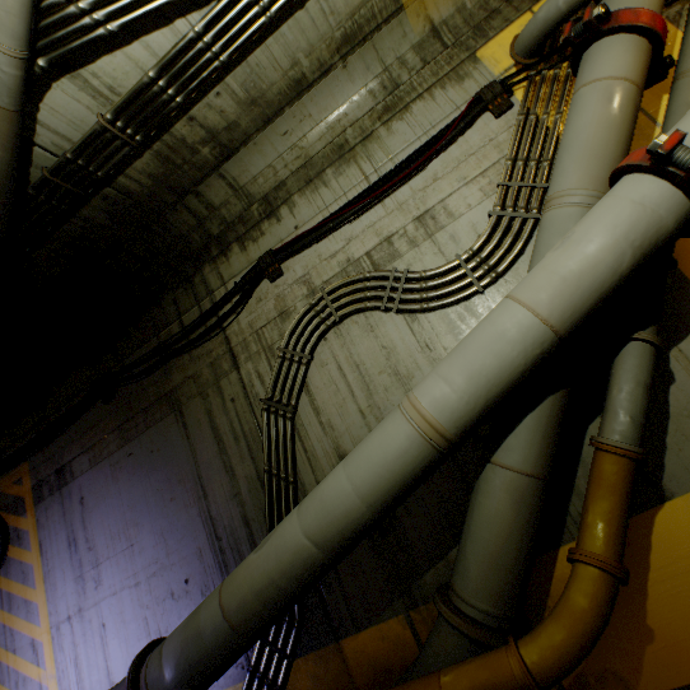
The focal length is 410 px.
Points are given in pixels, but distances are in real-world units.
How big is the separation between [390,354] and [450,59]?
338 cm

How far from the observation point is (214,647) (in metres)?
3.01

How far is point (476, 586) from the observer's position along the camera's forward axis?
2802mm

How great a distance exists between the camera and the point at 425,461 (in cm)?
268

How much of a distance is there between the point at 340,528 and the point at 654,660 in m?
2.42

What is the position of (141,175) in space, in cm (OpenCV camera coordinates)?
(-236, -198, 471)

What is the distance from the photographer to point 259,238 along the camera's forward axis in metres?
5.12

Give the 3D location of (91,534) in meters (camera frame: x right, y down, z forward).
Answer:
(-3.30, 2.44, 5.39)

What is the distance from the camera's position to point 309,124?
493cm

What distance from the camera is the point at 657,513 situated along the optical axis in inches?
120

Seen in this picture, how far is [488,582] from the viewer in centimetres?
277

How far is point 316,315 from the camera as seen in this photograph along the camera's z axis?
4.50 m

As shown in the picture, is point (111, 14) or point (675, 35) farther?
point (675, 35)

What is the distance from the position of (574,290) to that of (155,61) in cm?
416

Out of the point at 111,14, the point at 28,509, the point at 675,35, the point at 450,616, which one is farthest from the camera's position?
the point at 28,509

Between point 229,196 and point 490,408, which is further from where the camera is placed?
point 229,196

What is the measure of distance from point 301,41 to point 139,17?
157 centimetres

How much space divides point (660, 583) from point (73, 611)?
20.9 feet

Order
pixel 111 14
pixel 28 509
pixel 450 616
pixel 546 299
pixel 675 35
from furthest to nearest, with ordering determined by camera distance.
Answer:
pixel 28 509 → pixel 675 35 → pixel 111 14 → pixel 450 616 → pixel 546 299

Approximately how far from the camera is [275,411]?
4.49 metres

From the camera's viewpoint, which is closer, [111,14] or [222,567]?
[111,14]

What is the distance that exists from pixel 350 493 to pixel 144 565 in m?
3.63

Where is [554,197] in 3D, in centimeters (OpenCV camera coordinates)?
(161, -114, 309)
